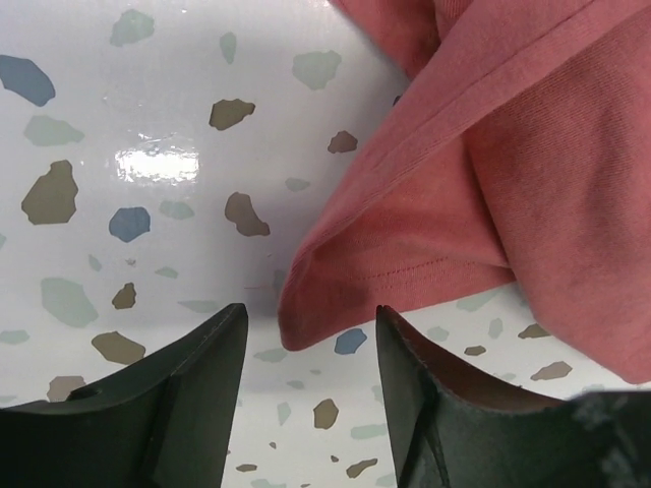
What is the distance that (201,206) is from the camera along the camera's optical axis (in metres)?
0.141

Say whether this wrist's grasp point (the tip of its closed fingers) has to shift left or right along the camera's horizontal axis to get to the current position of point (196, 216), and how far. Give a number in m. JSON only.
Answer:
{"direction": "left", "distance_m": 0.040}

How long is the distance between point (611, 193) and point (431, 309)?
84mm

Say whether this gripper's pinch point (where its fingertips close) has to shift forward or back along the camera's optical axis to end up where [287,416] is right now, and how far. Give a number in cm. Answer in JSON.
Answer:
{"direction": "forward", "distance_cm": 4.3}

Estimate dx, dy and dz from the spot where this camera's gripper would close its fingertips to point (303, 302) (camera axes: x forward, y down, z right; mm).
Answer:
(-1, -4, -2)

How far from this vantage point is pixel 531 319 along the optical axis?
0.593ft

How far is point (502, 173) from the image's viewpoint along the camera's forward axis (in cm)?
12.4

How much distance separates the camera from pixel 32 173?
12.9 centimetres

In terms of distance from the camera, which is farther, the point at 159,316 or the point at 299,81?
the point at 159,316

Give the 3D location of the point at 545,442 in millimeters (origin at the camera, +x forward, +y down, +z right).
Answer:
(40, 20, 22)

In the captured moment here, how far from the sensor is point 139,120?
126 millimetres

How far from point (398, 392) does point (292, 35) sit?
0.352ft

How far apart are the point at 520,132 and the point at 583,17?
0.033 m

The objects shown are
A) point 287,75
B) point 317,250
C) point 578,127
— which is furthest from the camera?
point 317,250

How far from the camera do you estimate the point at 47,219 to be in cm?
13.6

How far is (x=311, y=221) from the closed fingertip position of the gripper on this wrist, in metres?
0.034

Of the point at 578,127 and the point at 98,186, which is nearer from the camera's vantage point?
the point at 578,127

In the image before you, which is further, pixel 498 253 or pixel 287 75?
pixel 498 253

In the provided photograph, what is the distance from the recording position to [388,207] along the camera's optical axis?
144mm

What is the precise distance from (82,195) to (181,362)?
8.0 cm

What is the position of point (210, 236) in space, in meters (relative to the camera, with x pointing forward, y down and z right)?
(0.146, -0.004, -0.045)

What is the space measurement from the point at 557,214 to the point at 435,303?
6.3cm

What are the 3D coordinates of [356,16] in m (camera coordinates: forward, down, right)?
(0.117, -0.069, 0.007)

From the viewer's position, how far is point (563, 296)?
0.470 ft

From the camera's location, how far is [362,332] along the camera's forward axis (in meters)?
0.173

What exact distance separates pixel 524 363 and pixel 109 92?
8.13 inches

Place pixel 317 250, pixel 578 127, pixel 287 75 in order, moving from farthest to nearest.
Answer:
pixel 317 250
pixel 287 75
pixel 578 127
